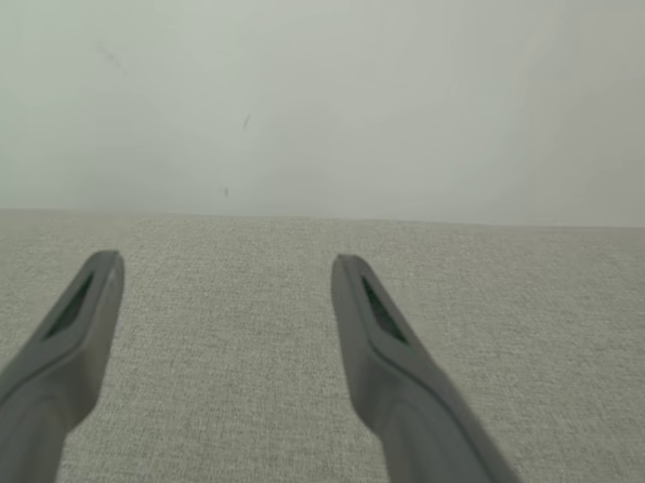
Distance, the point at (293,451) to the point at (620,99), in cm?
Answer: about 56.9cm
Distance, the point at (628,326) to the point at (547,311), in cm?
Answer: about 3.8cm
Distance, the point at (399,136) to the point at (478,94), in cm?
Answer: about 9.4cm
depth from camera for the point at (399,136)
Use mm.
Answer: about 632mm
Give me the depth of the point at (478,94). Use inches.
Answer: about 23.9in
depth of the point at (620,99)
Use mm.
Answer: about 614mm
